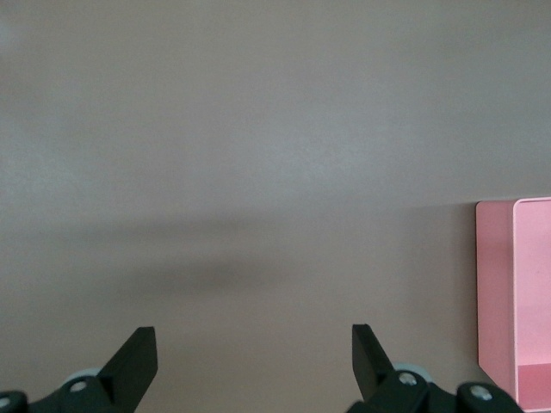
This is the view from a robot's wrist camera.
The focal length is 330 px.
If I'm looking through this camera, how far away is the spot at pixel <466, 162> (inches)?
21.9
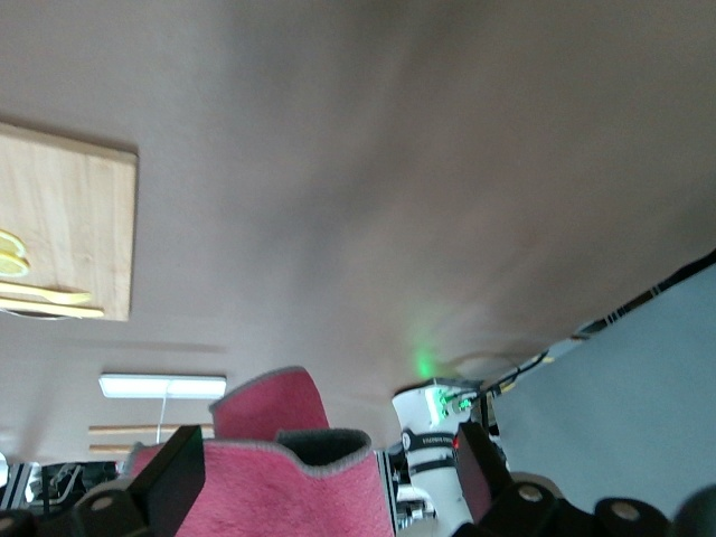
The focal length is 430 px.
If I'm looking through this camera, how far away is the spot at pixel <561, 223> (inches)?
23.4
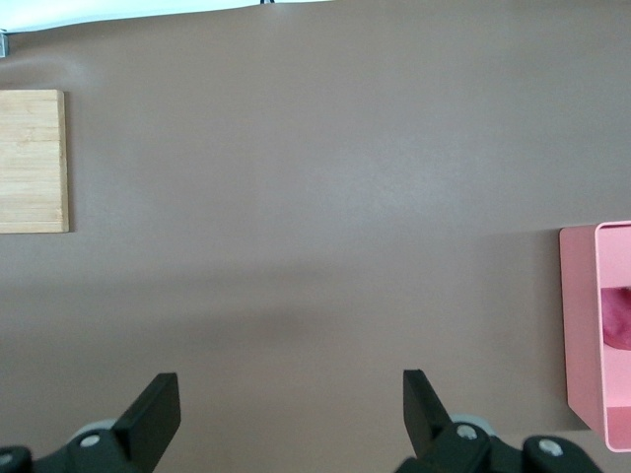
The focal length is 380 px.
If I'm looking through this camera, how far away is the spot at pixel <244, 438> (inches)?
25.3
